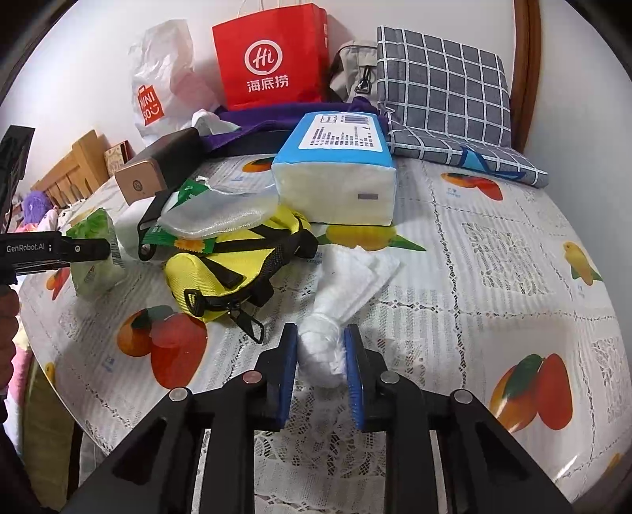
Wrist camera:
Is pixel (508, 179) out past 580 millimetres from the camera? Write 1 for yes and 0 for no.
Answer:
0
Order pixel (150, 200) and pixel (394, 273) by distance to the camera: which is closest? Tell me briefly.
Answer:
Pixel (394, 273) is nearer.
In terms of distance from the camera, does pixel (514, 256) exceed pixel (429, 190)? Write 1 for yes and 0 for no.
Answer:
0
Tell me if pixel (478, 199) is nearer to the camera than 400 millimetres. Write 1 for yes and 0 for no.
Answer:
1
Estimate how far from the lens pixel (127, 192) is. [mm] Tell me briefly.
Answer:
It's 237 millimetres away.
Distance between pixel (150, 200) and pixel (478, 199) please
[mm] Tell me briefly.
Answer:
That's roughly 346 millimetres.
